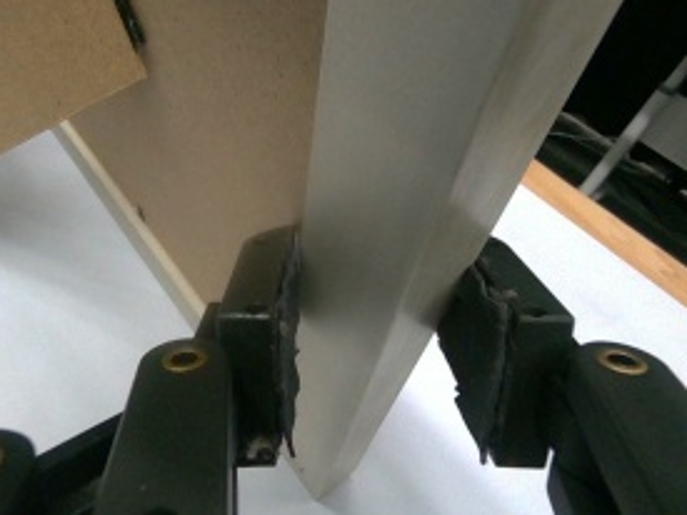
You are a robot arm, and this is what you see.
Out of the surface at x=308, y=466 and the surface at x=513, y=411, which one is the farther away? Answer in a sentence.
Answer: The surface at x=308, y=466 is farther.
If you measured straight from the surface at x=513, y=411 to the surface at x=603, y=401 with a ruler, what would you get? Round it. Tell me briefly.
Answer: Estimated: 2 cm.
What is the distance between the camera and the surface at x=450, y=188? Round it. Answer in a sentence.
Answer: It's 7 cm away.
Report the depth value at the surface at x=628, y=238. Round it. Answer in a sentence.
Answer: It's about 41 cm away.
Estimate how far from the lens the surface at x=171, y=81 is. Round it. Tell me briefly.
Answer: 16 cm or so.
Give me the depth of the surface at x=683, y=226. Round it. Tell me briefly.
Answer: 176 cm, roughly.
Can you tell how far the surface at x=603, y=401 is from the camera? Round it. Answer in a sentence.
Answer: The camera is 6 cm from the surface at x=603, y=401.
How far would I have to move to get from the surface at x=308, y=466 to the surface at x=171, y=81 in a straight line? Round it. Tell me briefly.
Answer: About 13 cm, straight-line.
